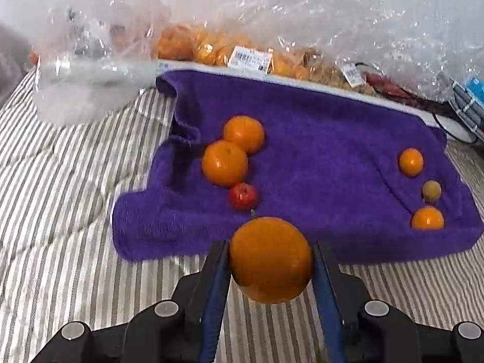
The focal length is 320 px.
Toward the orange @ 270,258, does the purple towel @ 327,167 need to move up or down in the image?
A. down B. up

A

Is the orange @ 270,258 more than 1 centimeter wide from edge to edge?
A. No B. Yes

B

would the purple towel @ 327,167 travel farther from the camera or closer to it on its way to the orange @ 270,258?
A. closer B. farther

A

